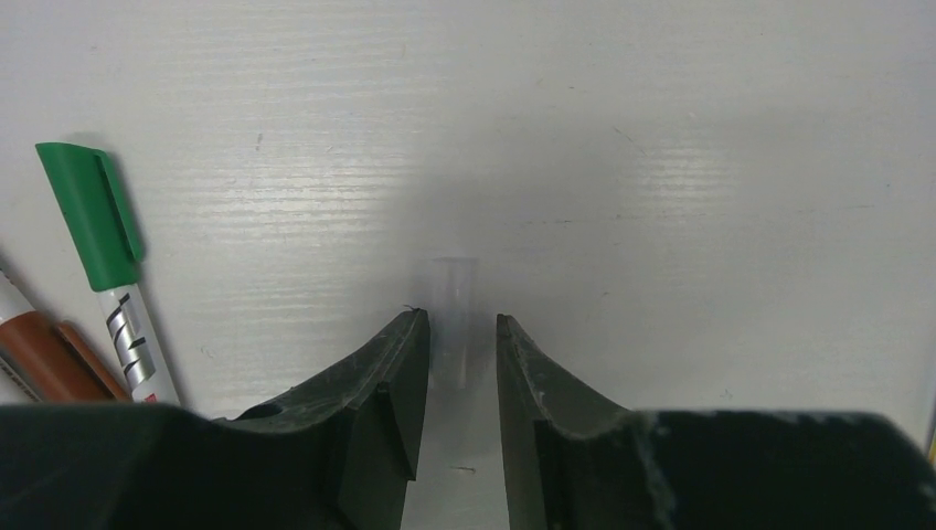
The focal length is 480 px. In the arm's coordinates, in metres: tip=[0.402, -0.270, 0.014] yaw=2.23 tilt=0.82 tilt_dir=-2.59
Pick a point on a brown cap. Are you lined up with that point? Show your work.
Brown cap: pixel (50, 356)
Where the gripper would land if lowered straight down: (458, 321)
Error right in the image ≈ -0.115 m
Error up in the image ≈ -0.007 m
Image right, in the arm's axes = (cos(yaw), sin(yaw)) = (cos(2.23), sin(2.23)) = (-0.612, 0.790)
Image up, in the arm's axes = (-sin(yaw), cos(yaw)) = (-0.790, -0.612)
Move = error right * image right + error up * image up = -0.115 * (-0.612, 0.790) + (-0.007) * (-0.790, -0.612) = (0.076, -0.087) m
Target = tip + move = (0.402, -0.270) + (0.076, -0.087) = (0.478, -0.357) m
Length of the move = sqrt(0.076^2 + (-0.087)^2) = 0.116 m
Lined up (within 0.02 m)? 0.116 >= 0.02, so no
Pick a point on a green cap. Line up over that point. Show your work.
Green cap: pixel (94, 210)
Where the gripper would land if lowered straight down: (458, 321)
Error right in the image ≈ -0.100 m
Error up in the image ≈ 0.034 m
Image right, in the arm's axes = (cos(yaw), sin(yaw)) = (cos(2.23), sin(2.23)) = (-0.612, 0.790)
Image up, in the arm's axes = (-sin(yaw), cos(yaw)) = (-0.790, -0.612)
Move = error right * image right + error up * image up = -0.100 * (-0.612, 0.790) + 0.034 * (-0.790, -0.612) = (0.034, -0.100) m
Target = tip + move = (0.402, -0.270) + (0.034, -0.100) = (0.436, -0.370) m
Length of the move = sqrt(0.034^2 + (-0.100)^2) = 0.106 m
Lined up before moving (within 0.02 m)? 0.106 >= 0.02, so no
